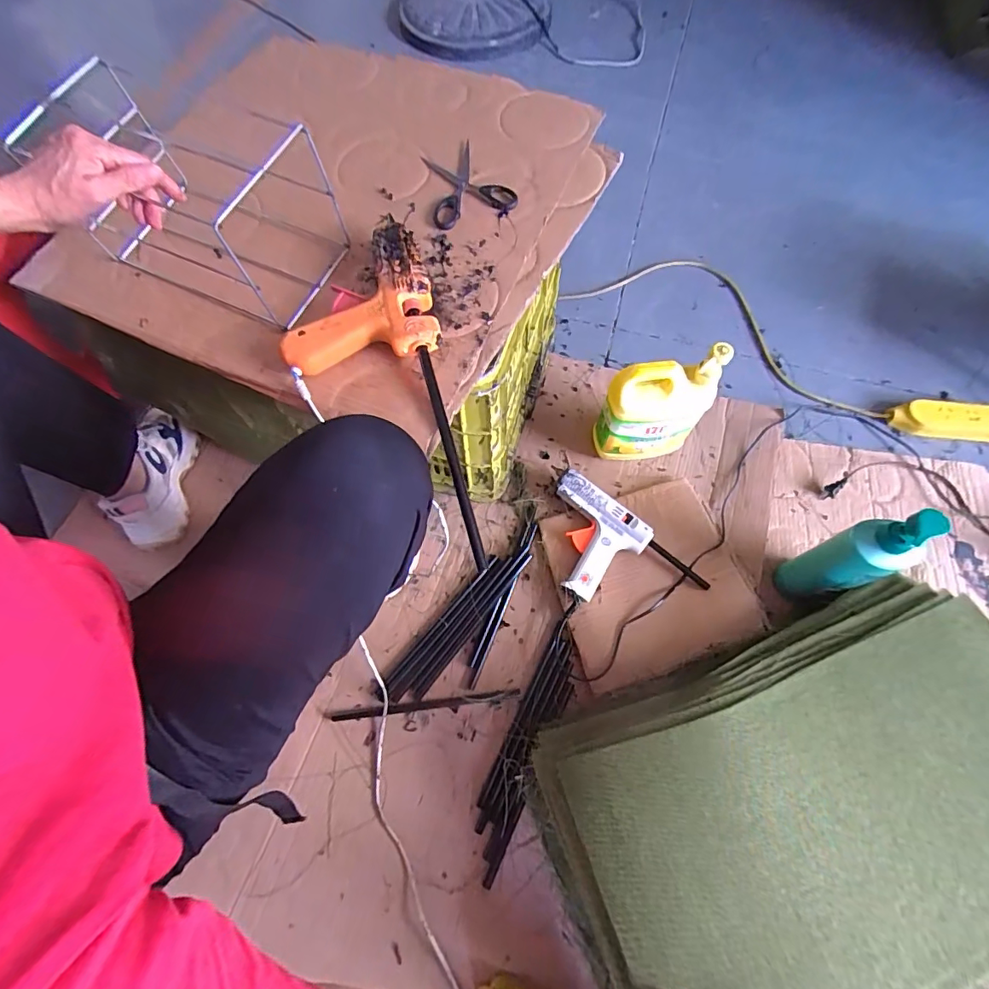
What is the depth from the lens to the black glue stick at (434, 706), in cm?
68.3
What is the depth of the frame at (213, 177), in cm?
51.7
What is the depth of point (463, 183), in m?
0.601
